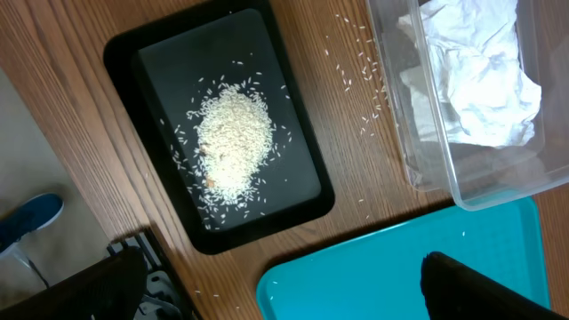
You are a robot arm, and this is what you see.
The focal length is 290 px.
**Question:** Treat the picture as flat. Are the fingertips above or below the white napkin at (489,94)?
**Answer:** below

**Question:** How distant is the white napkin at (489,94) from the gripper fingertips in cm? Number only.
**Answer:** 35

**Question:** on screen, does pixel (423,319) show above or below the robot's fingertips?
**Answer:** below

